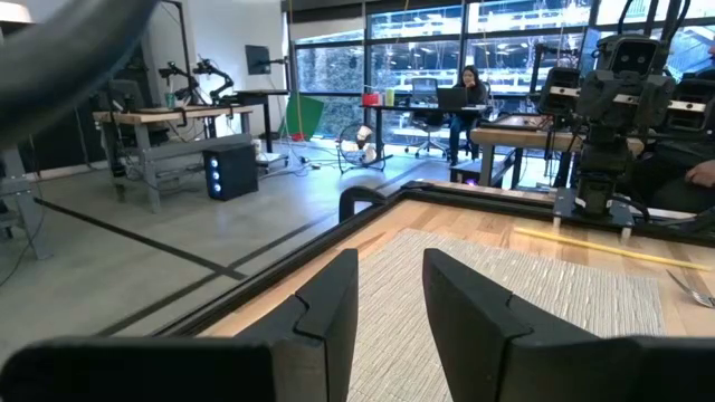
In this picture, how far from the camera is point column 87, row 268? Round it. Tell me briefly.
Somewhere near 2.2 metres.
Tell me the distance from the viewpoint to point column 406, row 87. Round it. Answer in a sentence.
It's 4.7 metres away.
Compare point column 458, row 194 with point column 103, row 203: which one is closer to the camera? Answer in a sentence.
That would be point column 458, row 194.
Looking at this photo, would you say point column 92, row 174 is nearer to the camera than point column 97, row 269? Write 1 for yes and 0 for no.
0
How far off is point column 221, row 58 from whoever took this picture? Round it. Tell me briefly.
About 4.2 metres.
